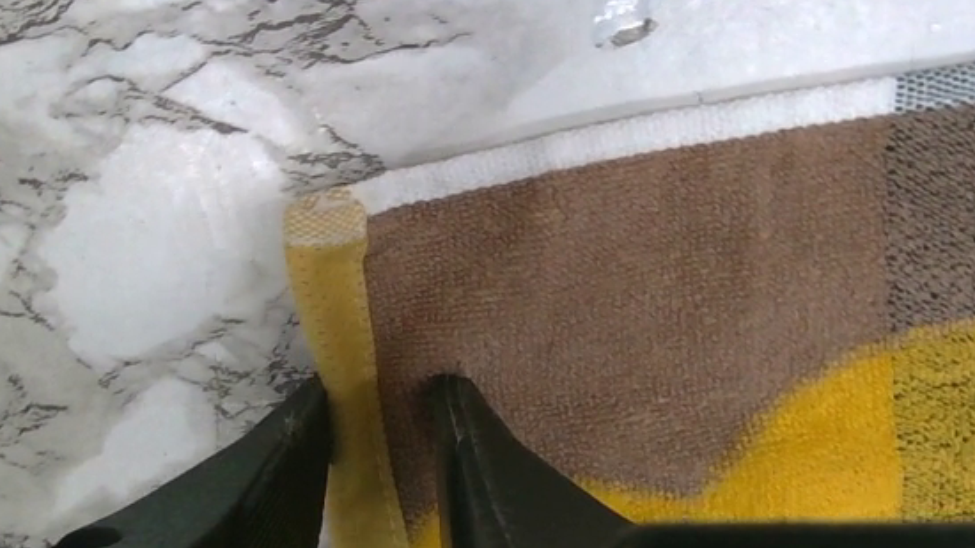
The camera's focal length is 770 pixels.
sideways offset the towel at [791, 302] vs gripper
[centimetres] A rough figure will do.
8 cm to the right.

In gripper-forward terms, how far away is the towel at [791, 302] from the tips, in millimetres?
Looks like 11 mm.

